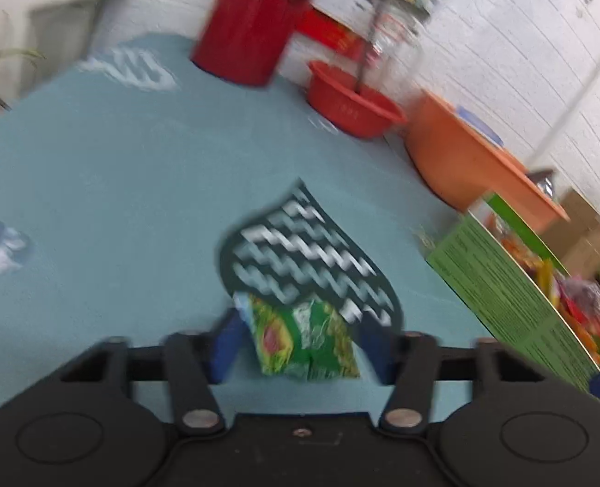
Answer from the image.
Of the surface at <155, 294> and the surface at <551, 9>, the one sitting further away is the surface at <551, 9>.
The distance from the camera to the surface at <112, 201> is 0.194 metres.
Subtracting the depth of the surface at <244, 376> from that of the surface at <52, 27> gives 0.142 metres.
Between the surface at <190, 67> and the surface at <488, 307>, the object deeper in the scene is the surface at <190, 67>.
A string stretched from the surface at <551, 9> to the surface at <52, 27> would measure 0.884 metres.
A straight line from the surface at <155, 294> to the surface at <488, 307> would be 0.291 metres long.
